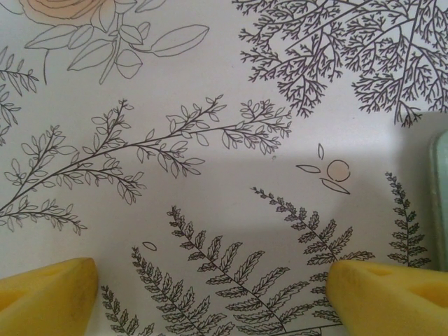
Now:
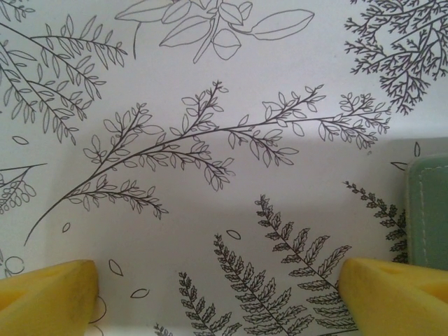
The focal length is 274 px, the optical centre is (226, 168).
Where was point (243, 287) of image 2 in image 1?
[163, 297]
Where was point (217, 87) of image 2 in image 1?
[123, 105]
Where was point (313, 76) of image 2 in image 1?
[212, 87]
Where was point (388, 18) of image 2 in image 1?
[279, 26]
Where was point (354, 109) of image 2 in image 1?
[255, 116]
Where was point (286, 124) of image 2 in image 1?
[190, 135]
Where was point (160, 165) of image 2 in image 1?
[76, 183]
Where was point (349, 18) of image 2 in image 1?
[243, 29]
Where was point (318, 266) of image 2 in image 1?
[233, 273]
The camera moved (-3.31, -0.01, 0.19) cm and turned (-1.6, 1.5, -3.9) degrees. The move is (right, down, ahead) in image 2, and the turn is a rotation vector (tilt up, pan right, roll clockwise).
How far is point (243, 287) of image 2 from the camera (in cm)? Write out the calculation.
Same point in image 1: (163, 297)
Lens distortion: small
Corrected for the turn = (163, 297) rotated by (1.6, -1.5, 3.9) degrees = (148, 284)
Shift in x = 148 - 243 = -95 px
Pixels from centre = 148 - 226 = -78 px
Depth = (focal length × move right - pixels from centre × move ahead) / shift = (274 × (-3.31) - (-78) × 0.19) / (-95) = (-906.94 - (-14.82)) / (-95) = -892.12 / (-95) = 9.4 cm
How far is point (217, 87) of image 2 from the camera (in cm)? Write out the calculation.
Same point in image 1: (123, 105)
Lens distortion: small
Corrected for the turn = (123, 105) rotated by (1.6, -1.5, 3.9) degrees = (119, 89)
Shift in x = 119 - 217 = -98 px
Pixels from centre = 119 - 226 = -107 px
Depth = (focal length × move right - pixels from centre × move ahead) / shift = (274 × (-3.31) - (-107) × 0.19) / (-98) = (-906.94 - (-20.33)) / (-98) = -886.61 / (-98) = 9.0 cm
